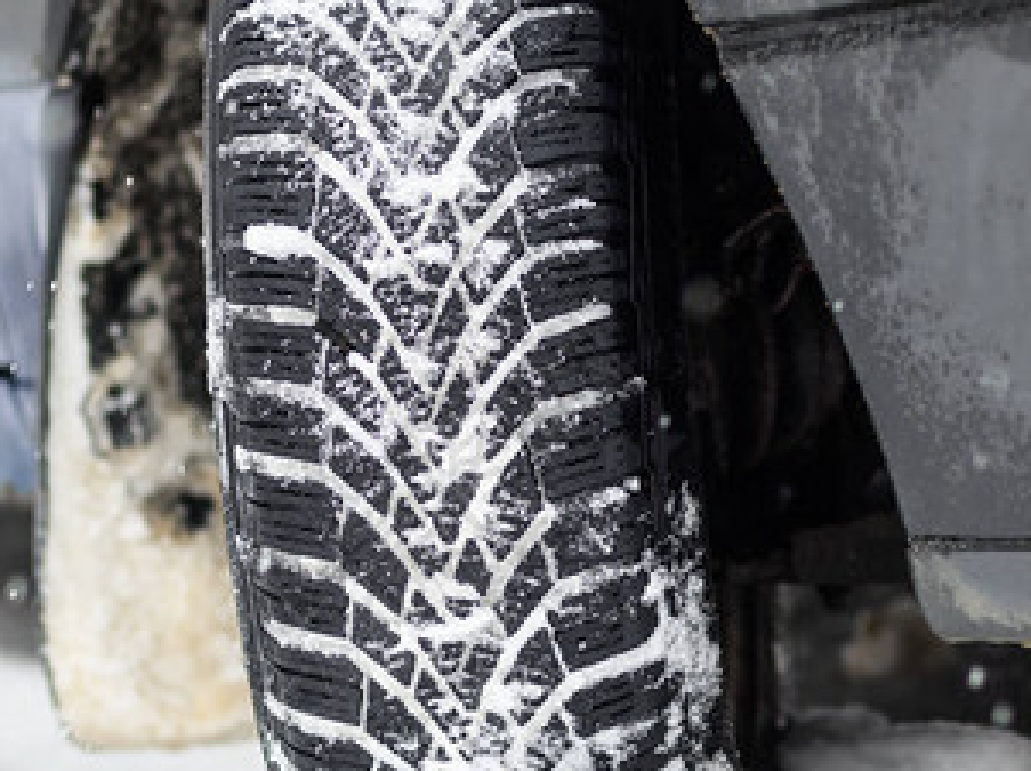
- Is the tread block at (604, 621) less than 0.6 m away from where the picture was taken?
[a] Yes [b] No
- [b] No
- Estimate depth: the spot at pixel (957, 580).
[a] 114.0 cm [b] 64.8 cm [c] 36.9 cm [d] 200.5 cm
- [a] 114.0 cm
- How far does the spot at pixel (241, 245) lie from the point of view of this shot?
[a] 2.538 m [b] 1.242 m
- [b] 1.242 m
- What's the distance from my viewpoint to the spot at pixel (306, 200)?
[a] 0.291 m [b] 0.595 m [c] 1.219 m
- [c] 1.219 m
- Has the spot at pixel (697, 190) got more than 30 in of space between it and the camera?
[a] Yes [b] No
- [a] Yes
